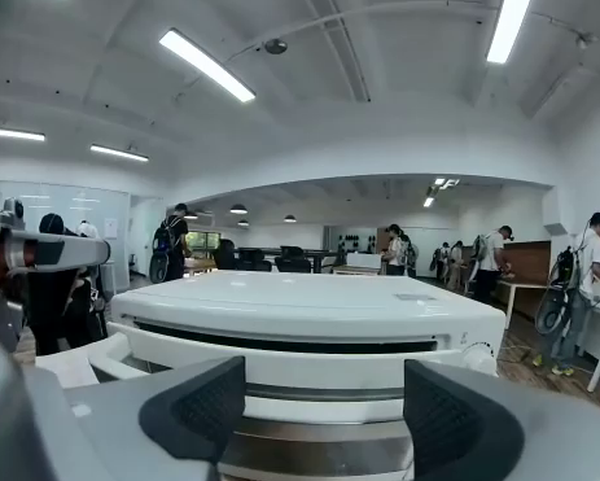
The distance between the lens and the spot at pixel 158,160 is 181.3 in.
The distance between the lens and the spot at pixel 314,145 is 119.3 in.
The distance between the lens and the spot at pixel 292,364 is 4.1 in.
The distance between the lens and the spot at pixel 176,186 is 193.2 in.
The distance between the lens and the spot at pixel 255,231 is 230.3 in.
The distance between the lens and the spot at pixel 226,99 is 117.2 in.
